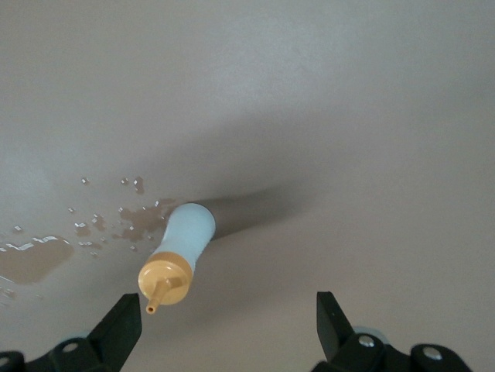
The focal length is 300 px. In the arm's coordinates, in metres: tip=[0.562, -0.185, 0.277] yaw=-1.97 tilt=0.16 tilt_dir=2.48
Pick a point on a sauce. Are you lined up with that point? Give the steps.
Sauce: at (176, 254)
Going straight down, the gripper lands at: (248, 175)
Offset right in the picture: about -0.073 m
Offset up in the picture: about -0.055 m
Picture right, in the arm's axes = (cos(yaw), sin(yaw)) = (cos(-1.97), sin(-1.97)) = (-0.389, -0.921)
Picture up, in the arm's axes = (-sin(yaw), cos(yaw)) = (0.921, -0.389)
Move = offset right * picture right + offset up * picture up = -0.073 * (-0.389, -0.921) + (-0.055) * (0.921, -0.389) = (-0.022, 0.089) m
Goal = tip + move = (0.562, -0.185) + (-0.022, 0.089) = (0.540, -0.096) m
Distance to move = sqrt((-0.022)^2 + 0.089^2) = 0.092 m
Lined up (within 0.02 m)? 0.092 >= 0.02, so no
